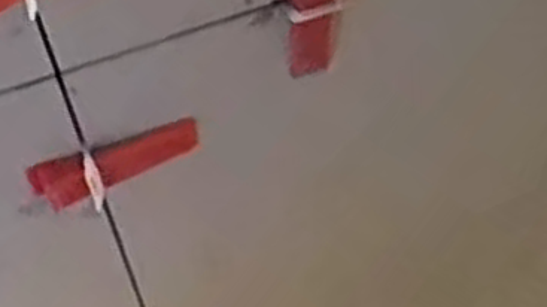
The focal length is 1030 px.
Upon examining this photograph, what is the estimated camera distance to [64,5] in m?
0.458

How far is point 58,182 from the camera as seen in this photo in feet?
1.691

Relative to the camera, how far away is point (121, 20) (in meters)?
0.475

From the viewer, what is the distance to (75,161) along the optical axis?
0.513m

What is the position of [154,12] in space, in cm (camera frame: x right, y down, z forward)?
(-5.5, -6.5, 48.0)

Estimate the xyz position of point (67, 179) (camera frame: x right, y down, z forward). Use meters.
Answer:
(-0.101, 0.013, 0.514)

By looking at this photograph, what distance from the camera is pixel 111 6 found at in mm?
467

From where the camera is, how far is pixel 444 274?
2.934 feet

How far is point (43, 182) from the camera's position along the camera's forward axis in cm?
51.8

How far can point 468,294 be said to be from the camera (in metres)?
0.904

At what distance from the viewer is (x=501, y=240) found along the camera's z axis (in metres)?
0.882

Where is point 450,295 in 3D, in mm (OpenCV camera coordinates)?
(157, 126, 904)
